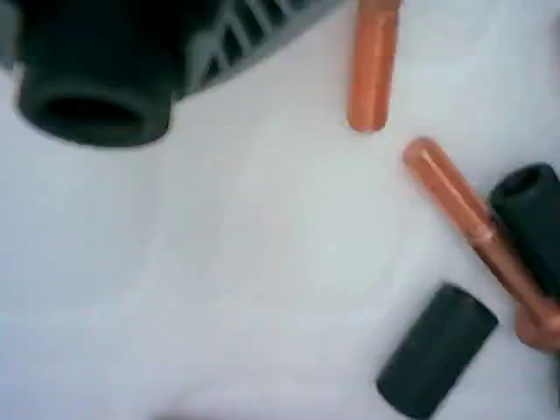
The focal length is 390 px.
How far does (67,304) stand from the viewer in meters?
0.283

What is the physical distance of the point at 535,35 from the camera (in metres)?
0.268

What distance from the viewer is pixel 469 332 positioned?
0.878 ft

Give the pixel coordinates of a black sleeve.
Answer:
[87,79]

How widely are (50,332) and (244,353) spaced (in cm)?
14.1

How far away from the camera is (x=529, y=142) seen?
28.0 centimetres

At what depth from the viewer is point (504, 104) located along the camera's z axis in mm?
275

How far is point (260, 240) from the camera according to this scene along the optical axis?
11.25 inches

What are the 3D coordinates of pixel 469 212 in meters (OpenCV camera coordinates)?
(0.125, 0.001, 0.274)

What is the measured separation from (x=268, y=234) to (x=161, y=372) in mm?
129

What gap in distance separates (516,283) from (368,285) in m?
0.102

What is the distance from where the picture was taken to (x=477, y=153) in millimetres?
280

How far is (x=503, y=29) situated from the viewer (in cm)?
26.7

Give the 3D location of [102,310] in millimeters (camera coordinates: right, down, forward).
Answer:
(-134, 72, 285)

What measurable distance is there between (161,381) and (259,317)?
86 millimetres
